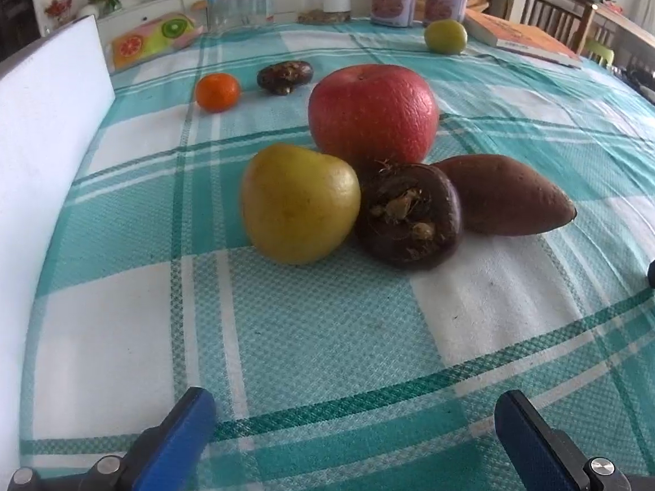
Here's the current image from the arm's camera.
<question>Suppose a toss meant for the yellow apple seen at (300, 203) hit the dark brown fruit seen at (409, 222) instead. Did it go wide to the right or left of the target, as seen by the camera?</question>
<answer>Right</answer>
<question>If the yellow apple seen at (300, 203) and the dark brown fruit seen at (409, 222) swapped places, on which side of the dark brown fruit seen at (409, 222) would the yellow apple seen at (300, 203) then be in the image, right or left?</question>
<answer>Right</answer>
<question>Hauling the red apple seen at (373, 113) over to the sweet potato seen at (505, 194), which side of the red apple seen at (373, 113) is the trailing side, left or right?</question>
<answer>Left</answer>
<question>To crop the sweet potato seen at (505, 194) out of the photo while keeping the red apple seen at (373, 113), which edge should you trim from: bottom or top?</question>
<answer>Bottom</answer>
